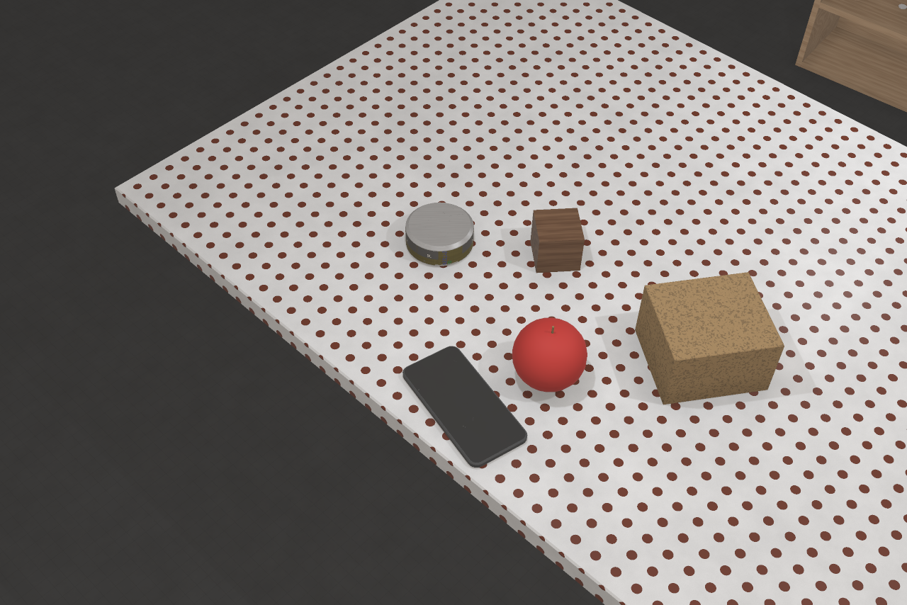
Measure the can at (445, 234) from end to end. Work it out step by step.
Real size: about 8.3 cm
Opposite edges: (405, 234), (473, 234)
Size in the image = 473 - 405 = 68 px
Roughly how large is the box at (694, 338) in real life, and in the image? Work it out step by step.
Real size: about 14.9 cm
Opposite edges: (641, 346), (775, 327)
Size in the image = sqrt((775 - 641)^2 + (346 - 327)^2) = 135 px
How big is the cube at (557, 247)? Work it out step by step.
Real size: about 7.6 cm
Opposite edges: (555, 209), (559, 271)
Size in the image = sqrt((559 - 555)^2 + (271 - 209)^2) = 62 px
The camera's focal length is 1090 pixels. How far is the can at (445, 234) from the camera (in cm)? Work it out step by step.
Depth = focal length * real size / size in the image = 1090 * 8.3 / 68 = 133.0 cm
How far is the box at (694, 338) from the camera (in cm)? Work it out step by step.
Depth = focal length * real size / size in the image = 1090 * 14.9 / 135 = 120.3 cm
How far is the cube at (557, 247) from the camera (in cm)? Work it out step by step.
Depth = focal length * real size / size in the image = 1090 * 7.6 / 62 = 133.6 cm
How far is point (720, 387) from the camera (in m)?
1.207
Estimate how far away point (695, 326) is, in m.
1.183
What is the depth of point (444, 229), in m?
1.340
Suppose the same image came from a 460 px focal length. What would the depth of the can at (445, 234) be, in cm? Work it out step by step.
Depth = focal length * real size / size in the image = 460 * 8.3 / 68 = 56.1 cm
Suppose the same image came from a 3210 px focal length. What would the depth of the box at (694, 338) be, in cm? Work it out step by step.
Depth = focal length * real size / size in the image = 3210 * 14.9 / 135 = 354.3 cm
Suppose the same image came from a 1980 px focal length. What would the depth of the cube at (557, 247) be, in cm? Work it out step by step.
Depth = focal length * real size / size in the image = 1980 * 7.6 / 62 = 242.7 cm
